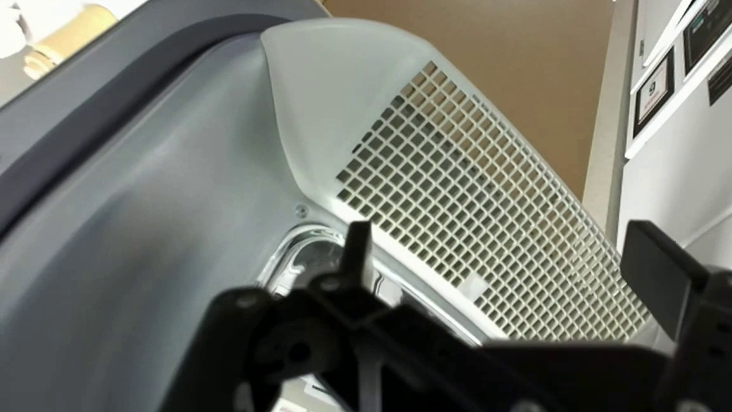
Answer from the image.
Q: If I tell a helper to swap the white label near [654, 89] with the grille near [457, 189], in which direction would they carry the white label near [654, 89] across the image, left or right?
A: left
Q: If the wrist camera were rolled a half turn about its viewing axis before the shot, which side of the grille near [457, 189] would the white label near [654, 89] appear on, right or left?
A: left
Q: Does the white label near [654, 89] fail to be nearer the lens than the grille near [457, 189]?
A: yes
